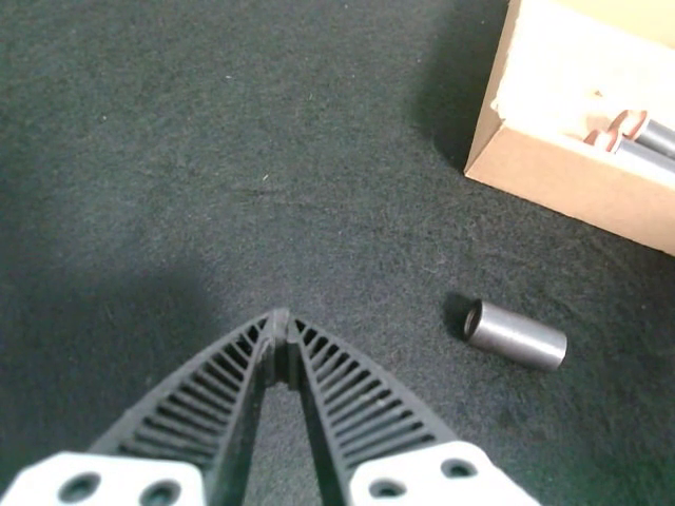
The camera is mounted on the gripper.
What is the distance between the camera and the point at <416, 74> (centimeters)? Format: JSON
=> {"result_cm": 24}
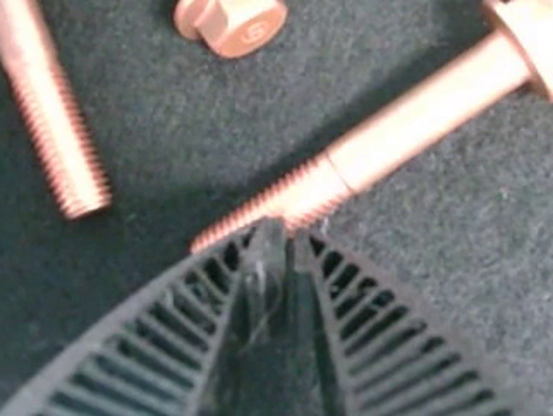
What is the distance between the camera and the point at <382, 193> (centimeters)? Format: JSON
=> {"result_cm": 15}
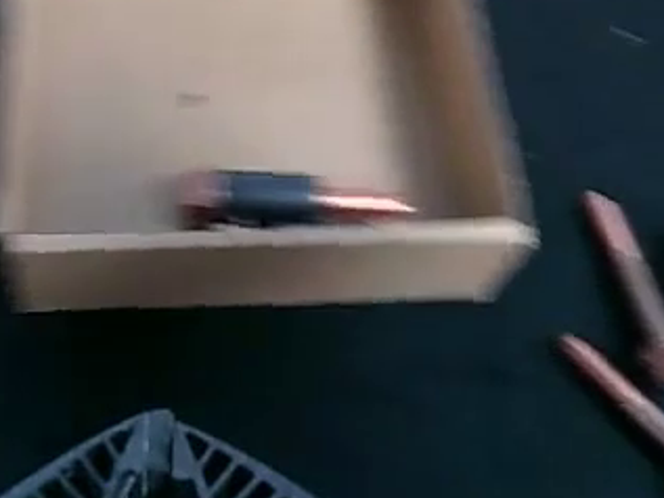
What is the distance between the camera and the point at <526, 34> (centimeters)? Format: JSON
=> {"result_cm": 39}
